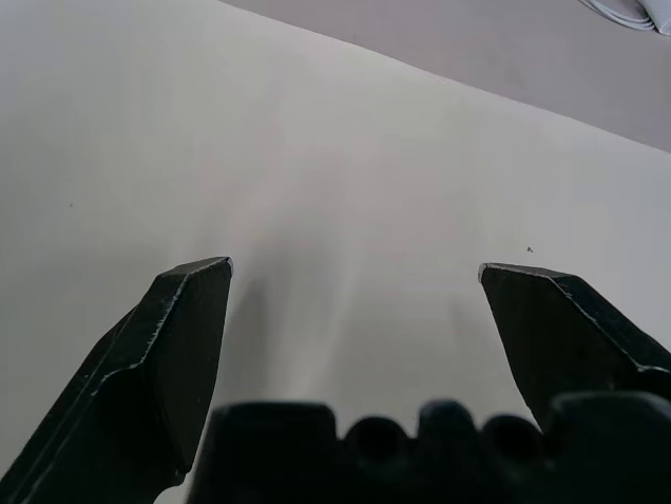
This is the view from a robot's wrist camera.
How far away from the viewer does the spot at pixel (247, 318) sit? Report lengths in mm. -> 121 mm.
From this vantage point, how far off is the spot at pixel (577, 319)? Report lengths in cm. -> 6.7 cm.
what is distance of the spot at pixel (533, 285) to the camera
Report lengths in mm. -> 80 mm.
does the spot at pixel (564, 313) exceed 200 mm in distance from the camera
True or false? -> False.
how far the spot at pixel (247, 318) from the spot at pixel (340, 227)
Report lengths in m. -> 0.048 m.
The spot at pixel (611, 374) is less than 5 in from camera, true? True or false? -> True.
